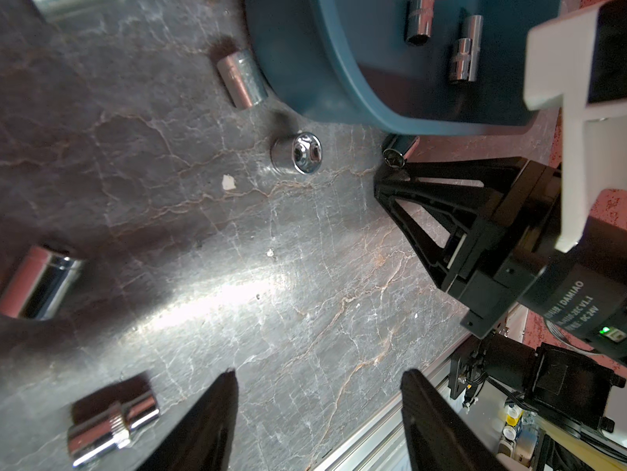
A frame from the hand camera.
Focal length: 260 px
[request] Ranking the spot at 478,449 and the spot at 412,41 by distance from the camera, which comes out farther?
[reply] The spot at 412,41 is further away.
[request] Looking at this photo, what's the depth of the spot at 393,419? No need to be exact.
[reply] That's 29 cm.
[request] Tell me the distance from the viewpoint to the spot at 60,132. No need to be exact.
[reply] The camera is 9 cm from the spot at 60,132.
